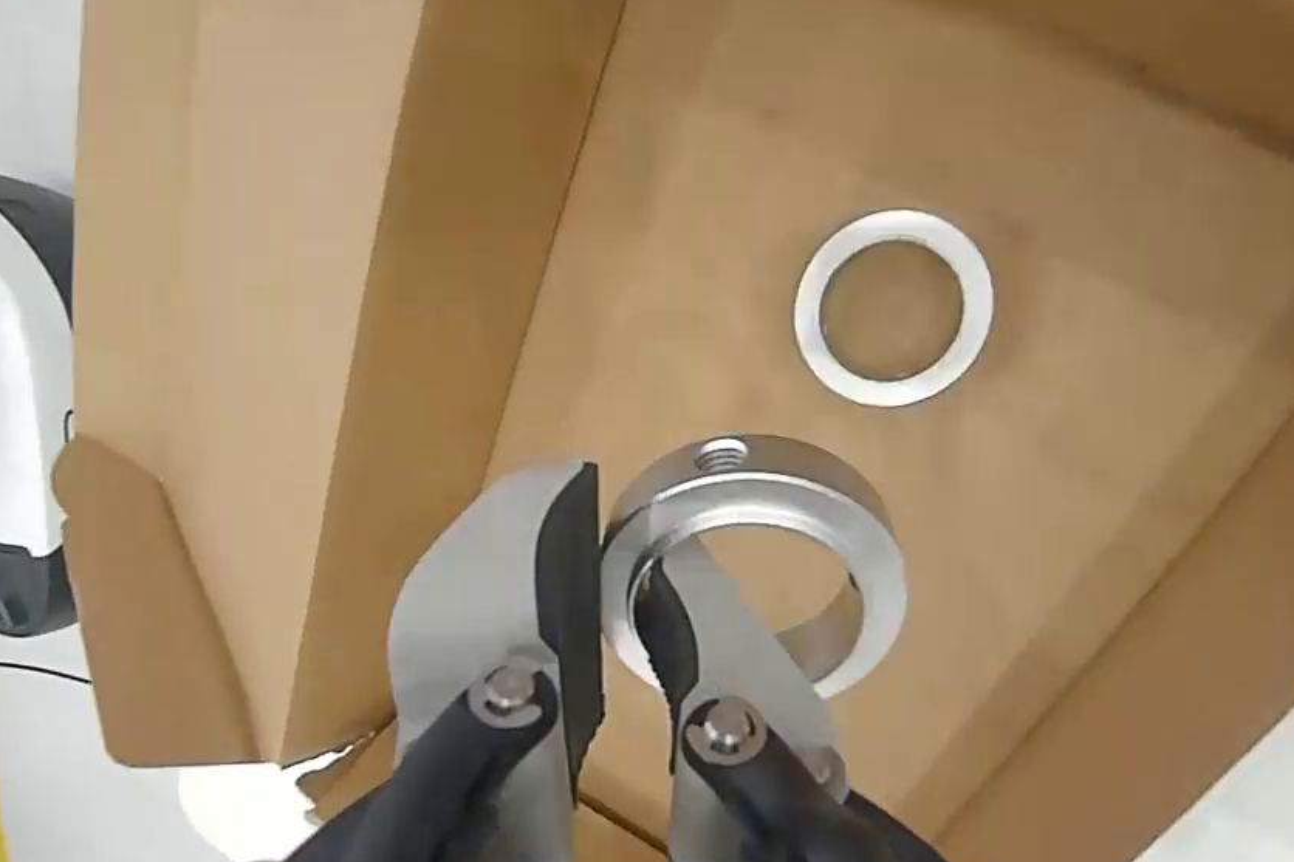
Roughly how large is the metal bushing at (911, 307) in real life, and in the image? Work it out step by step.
Real size ≈ 4.9 cm
Opposite edges: (794, 307), (992, 307)
Size in pixels = 992 − 794 = 198 px
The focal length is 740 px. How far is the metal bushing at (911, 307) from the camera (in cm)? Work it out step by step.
Distance = focal length × real size ÷ size in pixels = 740 × 4.9 ÷ 198 = 18.3 cm
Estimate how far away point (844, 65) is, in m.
0.184
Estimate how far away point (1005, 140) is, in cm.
17.7
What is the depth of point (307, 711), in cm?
26.9
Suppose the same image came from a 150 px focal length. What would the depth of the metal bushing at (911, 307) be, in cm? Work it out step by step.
Distance = focal length × real size ÷ size in pixels = 150 × 4.9 ÷ 198 = 3.7 cm
